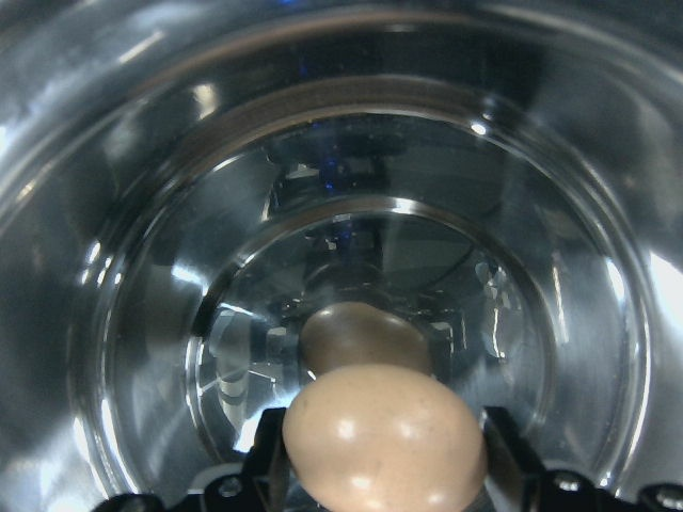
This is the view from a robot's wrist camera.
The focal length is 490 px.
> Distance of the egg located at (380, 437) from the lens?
12.0 cm.
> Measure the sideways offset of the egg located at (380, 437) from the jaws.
Left: 0.4 cm.
